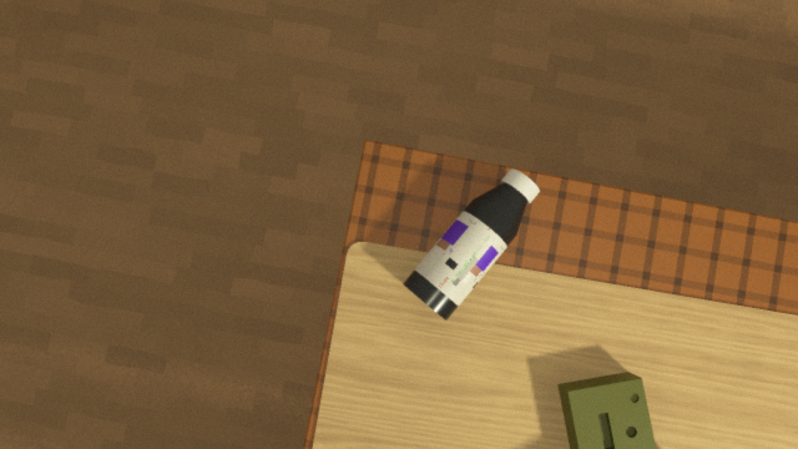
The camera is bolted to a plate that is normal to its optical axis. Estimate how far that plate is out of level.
4°
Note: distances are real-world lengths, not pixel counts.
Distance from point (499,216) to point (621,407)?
17.9 cm
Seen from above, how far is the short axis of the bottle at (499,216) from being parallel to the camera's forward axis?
50°
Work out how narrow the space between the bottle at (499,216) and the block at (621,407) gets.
10.8 cm
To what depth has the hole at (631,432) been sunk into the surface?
0.5 cm
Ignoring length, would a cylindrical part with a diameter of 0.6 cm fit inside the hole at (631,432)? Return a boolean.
true
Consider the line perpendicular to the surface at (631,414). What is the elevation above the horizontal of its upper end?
90°
